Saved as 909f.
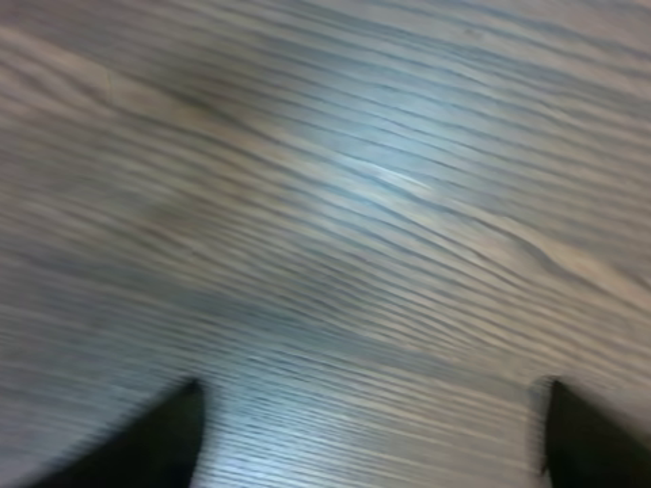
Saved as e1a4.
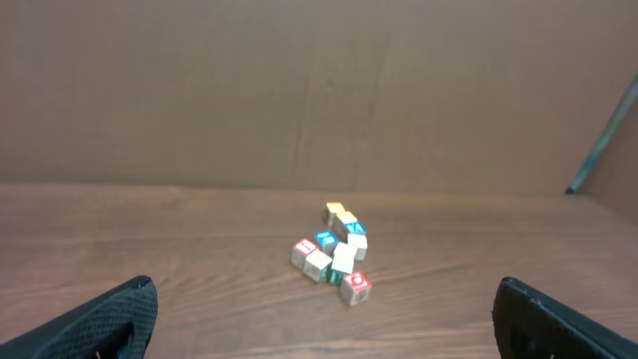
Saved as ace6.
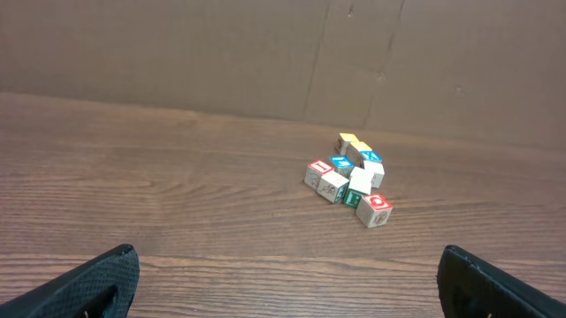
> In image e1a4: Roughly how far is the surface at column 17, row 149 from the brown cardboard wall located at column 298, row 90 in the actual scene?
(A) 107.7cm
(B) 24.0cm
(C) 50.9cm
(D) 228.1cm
(C)
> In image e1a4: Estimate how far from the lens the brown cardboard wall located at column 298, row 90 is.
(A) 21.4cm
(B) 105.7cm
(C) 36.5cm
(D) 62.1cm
(D)
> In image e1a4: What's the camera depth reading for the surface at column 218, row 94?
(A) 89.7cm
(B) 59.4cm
(B)
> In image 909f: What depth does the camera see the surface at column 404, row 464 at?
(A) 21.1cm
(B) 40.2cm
(A)
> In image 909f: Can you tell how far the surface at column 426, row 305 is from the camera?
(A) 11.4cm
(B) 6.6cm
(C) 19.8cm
(C)
